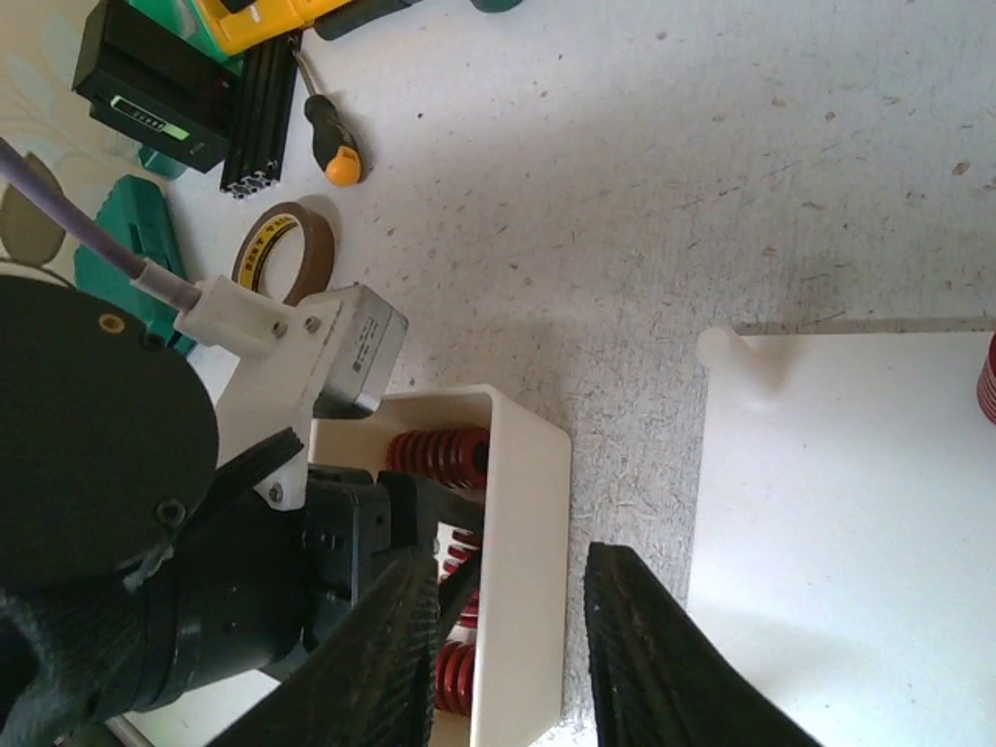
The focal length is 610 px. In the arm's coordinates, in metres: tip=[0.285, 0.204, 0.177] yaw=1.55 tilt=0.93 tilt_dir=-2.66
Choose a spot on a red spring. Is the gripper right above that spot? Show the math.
Red spring: at (455, 665)
Going straight down, the gripper lands at: (740, 571)
Gap right in the picture ≈ -0.123 m
Gap up in the picture ≈ -0.040 m
Picture right, in the arm's axes = (cos(yaw), sin(yaw)) = (cos(1.55), sin(1.55)) = (0.021, 1.000)
Picture up, in the arm's axes = (-sin(yaw), cos(yaw)) = (-1.000, 0.021)
Move = gap right × picture right + gap up × picture up = -0.123 × (0.021, 1.000) + (-0.040) × (-1.000, 0.021) = (0.037, -0.124) m
Goal = tip + move = (0.285, 0.204) + (0.037, -0.124) = (0.322, 0.080) m
Length of the move = √(0.037² + (-0.124)²) = 0.129 m
Lined up (within 0.02 m)? 0.129 ≥ 0.02, so no
